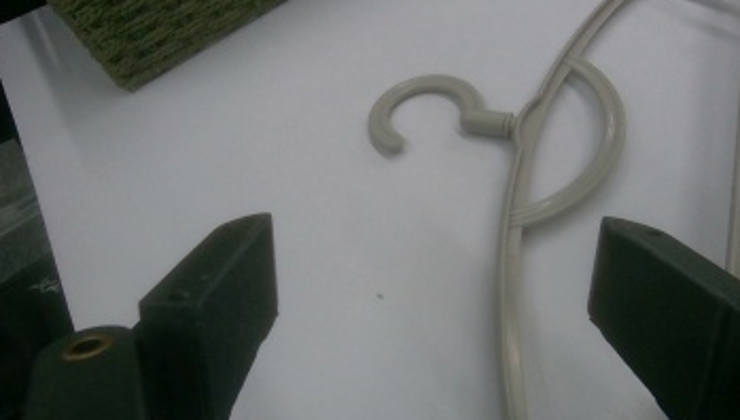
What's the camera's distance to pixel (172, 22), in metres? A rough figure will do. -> About 0.33 m.
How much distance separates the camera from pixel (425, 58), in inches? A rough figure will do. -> 12 in or so.
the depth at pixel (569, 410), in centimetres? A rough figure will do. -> Around 17 cm.
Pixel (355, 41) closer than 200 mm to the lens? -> no
